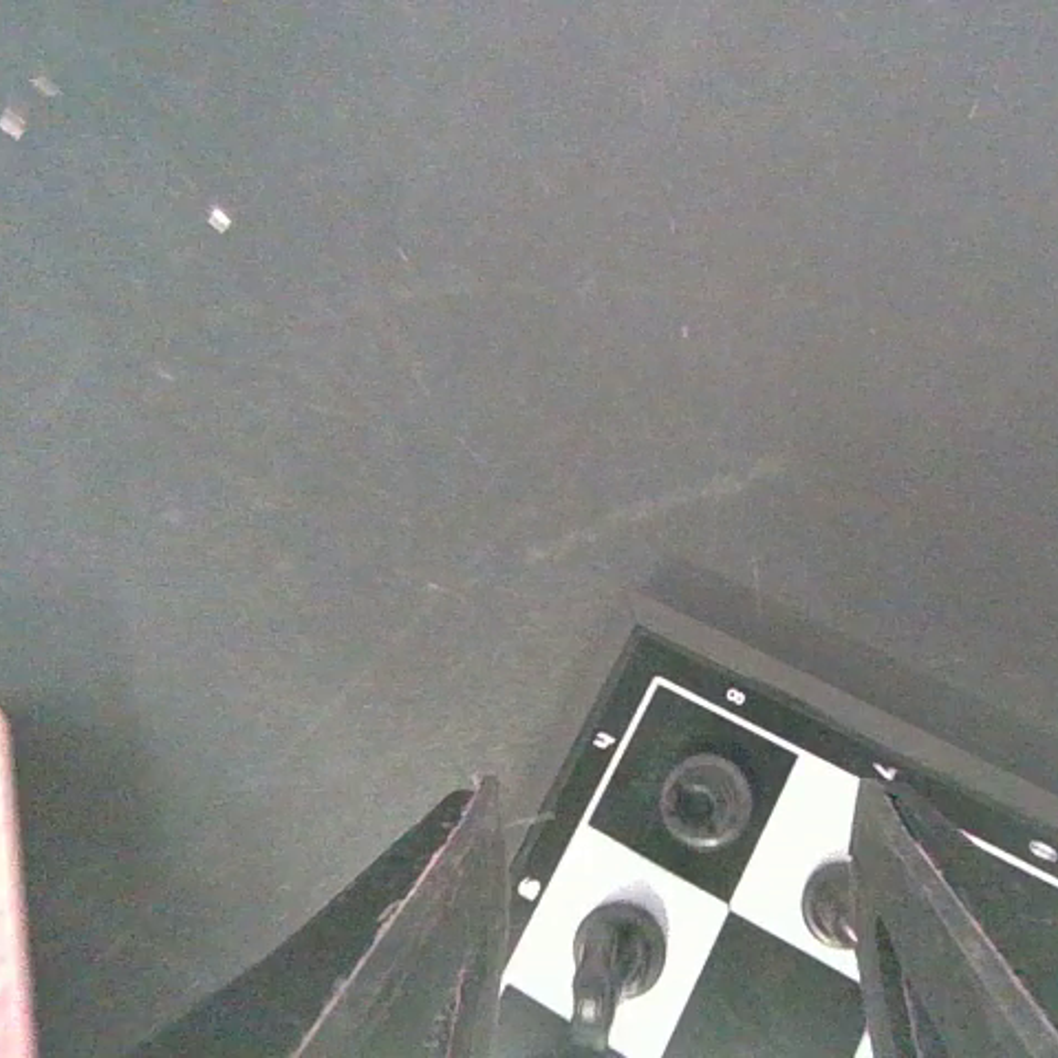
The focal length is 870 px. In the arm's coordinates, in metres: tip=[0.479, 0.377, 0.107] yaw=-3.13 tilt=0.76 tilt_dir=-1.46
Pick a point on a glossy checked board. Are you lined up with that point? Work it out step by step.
Glossy checked board: pixel (748, 986)
Going straight down, the gripper lands at: (715, 817)
Offset right in the picture ≈ 0.006 m
Offset up in the picture ≈ -0.030 m
Picture right, in the arm's axes = (cos(yaw), sin(yaw)) = (cos(-3.13), sin(-3.13)) = (-1.000, -0.012)
Picture up, in the arm's axes = (-sin(yaw), cos(yaw)) = (0.012, -1.000)
Move = offset right · picture right + offset up · picture up = 0.006 · (-1.000, -0.012) + (-0.030) · (0.012, -1.000) = (-0.006, 0.030) m
New position = tip + move = (0.479, 0.377) + (-0.006, 0.030) = (0.473, 0.407) m
Length of the move = √((-0.006)² + 0.030²) = 0.031 m
Lined up (within 0.02 m)? 0.031 ≥ 0.02, so no
